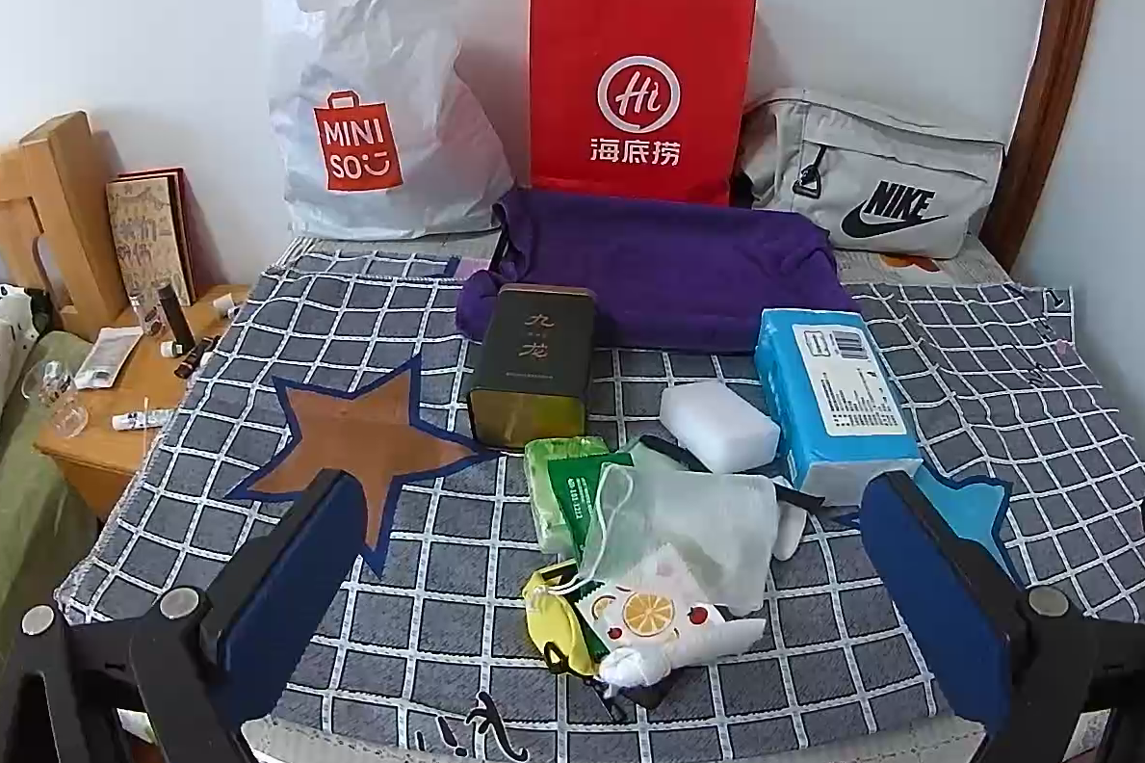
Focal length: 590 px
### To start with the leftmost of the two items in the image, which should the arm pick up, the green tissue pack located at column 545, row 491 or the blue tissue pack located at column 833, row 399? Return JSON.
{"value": "the green tissue pack"}

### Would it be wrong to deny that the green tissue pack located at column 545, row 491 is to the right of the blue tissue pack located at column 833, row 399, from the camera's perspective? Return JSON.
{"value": "no"}

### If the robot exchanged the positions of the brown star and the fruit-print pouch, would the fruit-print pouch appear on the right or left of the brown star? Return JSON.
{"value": "left"}

